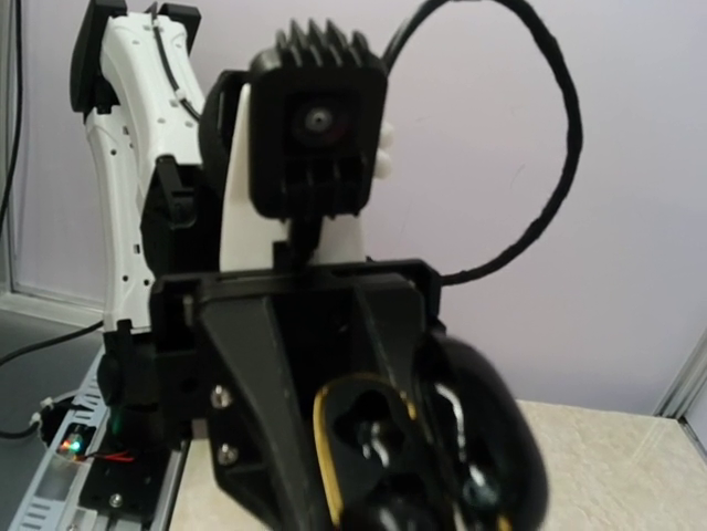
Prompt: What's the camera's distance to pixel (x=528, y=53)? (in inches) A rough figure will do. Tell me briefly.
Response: The z-distance from the camera to pixel (x=528, y=53) is 23 inches.

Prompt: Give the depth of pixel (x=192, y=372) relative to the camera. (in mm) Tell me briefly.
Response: In this image, the depth of pixel (x=192, y=372) is roughly 175 millimeters.

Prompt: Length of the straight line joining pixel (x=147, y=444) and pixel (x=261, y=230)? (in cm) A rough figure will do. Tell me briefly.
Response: Straight-line distance, pixel (x=147, y=444) to pixel (x=261, y=230): 41 centimeters.

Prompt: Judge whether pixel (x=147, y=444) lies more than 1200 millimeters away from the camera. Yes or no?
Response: No.

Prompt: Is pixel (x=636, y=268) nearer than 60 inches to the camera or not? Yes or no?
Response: Yes.

